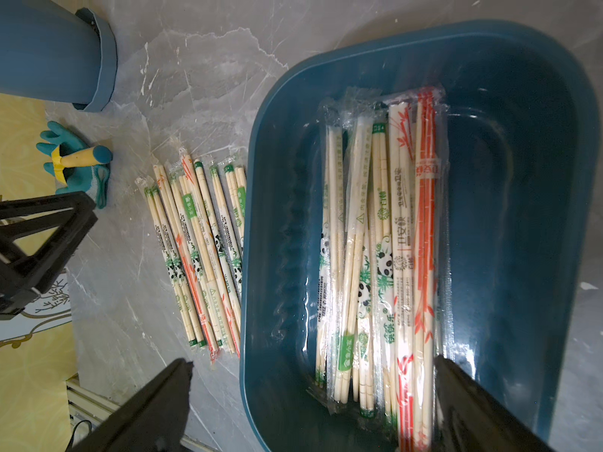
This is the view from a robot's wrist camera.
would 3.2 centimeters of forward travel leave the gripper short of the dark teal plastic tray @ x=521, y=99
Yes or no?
Yes
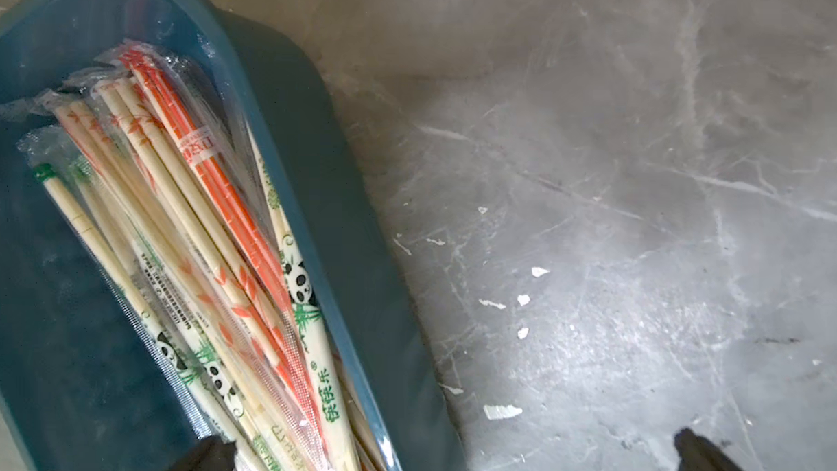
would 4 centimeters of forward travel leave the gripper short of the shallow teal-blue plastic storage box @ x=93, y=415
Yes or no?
Yes
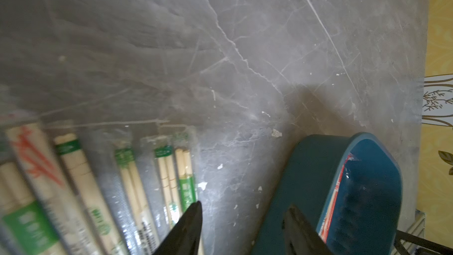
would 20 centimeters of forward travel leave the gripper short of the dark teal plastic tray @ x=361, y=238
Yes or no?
No
